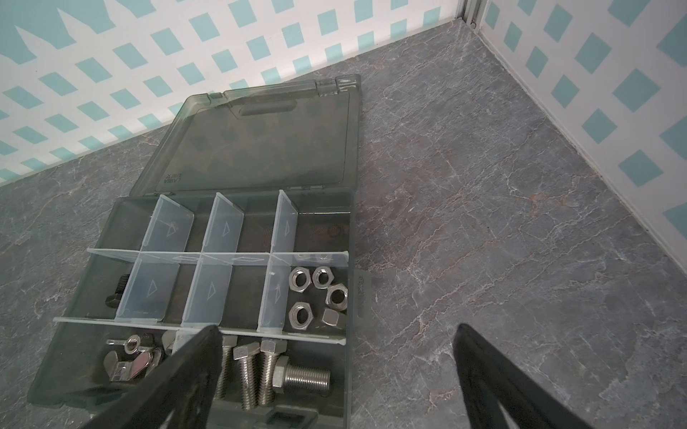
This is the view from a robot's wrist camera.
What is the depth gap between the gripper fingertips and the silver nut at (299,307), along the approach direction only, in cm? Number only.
11.4
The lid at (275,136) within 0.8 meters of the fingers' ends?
yes
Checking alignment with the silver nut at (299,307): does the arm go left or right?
left
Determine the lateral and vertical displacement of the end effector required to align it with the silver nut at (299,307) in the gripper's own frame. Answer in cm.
3.7 left and 11.0 down
